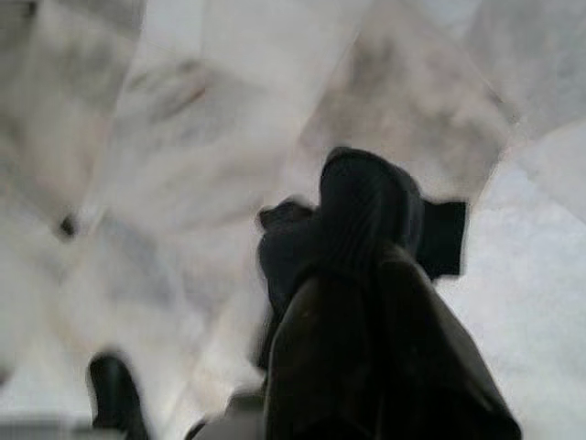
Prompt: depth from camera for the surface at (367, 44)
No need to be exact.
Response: Roughly 59 cm.

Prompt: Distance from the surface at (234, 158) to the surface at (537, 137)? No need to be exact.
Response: Around 48 cm.

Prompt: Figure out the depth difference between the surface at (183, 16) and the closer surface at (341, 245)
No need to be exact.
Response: My estimate is 53 cm.

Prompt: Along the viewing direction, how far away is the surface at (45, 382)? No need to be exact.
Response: Looks like 58 cm.

